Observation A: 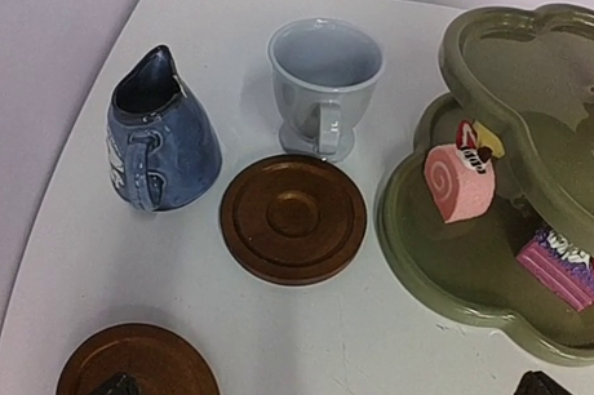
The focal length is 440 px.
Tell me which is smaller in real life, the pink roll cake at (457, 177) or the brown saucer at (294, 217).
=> the pink roll cake
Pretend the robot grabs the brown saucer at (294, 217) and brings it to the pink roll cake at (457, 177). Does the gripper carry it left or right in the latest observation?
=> right
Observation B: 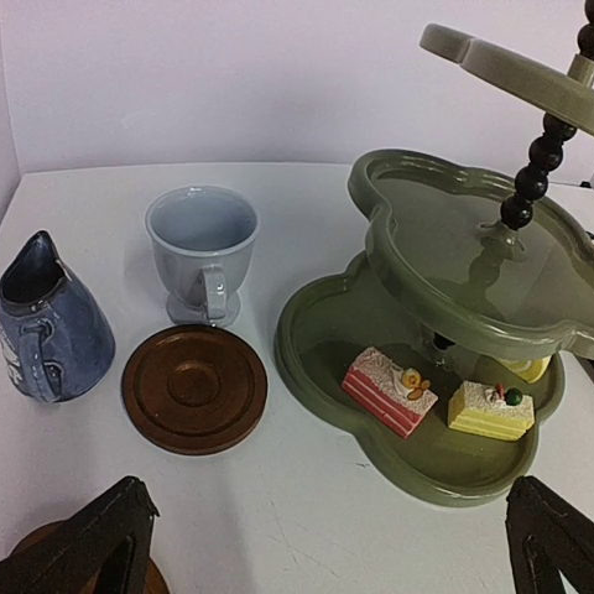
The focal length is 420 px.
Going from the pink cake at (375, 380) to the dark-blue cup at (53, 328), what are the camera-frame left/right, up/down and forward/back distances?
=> left 21.1 centimetres, up 4.0 centimetres and back 6.8 centimetres
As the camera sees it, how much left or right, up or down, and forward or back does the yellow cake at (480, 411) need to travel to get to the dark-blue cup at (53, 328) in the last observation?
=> left 29.3 centimetres, up 6.8 centimetres and back 6.9 centimetres
